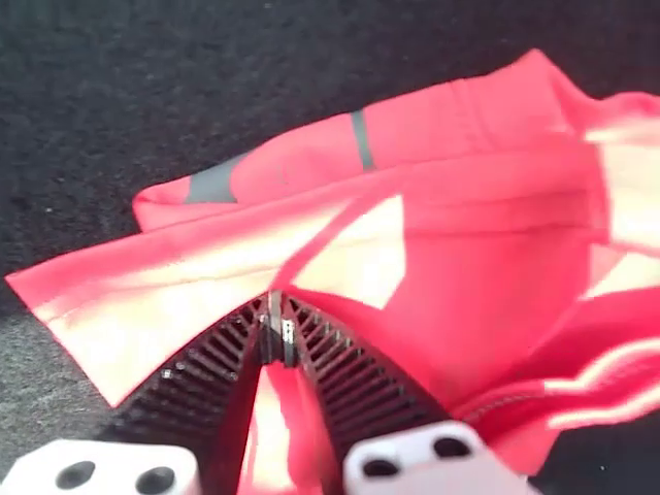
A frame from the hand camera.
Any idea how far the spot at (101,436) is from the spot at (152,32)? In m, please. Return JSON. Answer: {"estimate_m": 0.10}
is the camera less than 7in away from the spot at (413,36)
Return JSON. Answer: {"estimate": true}
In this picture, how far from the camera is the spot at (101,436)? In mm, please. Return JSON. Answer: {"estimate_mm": 80}
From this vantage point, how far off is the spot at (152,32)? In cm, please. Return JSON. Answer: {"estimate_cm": 13}
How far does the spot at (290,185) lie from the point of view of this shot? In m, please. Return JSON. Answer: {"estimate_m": 0.13}
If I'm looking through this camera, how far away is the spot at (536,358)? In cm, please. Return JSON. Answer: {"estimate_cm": 14}
